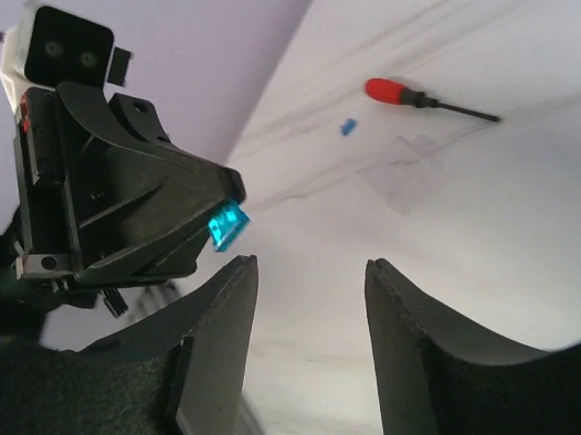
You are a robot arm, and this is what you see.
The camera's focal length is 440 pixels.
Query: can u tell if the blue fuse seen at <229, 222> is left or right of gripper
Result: Left!
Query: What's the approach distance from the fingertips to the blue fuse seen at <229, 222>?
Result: 1.8 centimetres along the approach axis.
